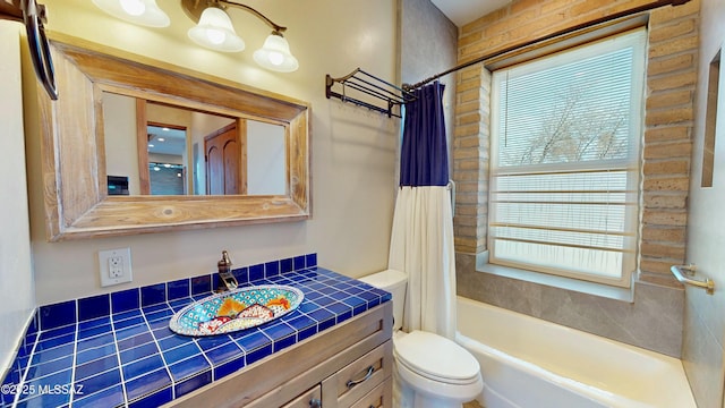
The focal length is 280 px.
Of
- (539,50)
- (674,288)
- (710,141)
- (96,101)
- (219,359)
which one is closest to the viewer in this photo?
(219,359)

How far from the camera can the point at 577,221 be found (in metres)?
1.97

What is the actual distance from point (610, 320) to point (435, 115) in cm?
170

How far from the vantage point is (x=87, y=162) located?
88cm

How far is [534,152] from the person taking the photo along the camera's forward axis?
2154 millimetres

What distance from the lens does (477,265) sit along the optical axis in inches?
90.4

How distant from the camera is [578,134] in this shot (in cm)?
196

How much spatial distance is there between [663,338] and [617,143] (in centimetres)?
119

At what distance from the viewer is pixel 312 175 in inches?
56.6

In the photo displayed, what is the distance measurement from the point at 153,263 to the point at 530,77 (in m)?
2.68

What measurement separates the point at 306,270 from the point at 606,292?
1.93 metres

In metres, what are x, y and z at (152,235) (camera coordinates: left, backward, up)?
(0.78, -1.02, -0.12)

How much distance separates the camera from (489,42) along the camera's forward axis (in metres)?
2.25

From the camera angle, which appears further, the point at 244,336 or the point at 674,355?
the point at 674,355

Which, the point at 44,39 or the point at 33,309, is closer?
the point at 44,39

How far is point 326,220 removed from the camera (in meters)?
1.57

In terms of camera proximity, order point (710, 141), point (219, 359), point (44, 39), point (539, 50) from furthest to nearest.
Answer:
point (539, 50) > point (710, 141) > point (219, 359) > point (44, 39)

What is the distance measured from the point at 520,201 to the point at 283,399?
2.16 metres

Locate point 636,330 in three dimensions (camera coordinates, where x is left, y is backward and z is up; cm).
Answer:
(-164, -166, -76)

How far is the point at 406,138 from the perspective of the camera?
1.86 metres

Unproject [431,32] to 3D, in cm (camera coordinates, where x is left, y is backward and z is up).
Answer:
(-53, -211, 132)

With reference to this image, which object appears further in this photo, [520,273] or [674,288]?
[520,273]

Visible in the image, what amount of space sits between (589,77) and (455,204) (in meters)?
1.27
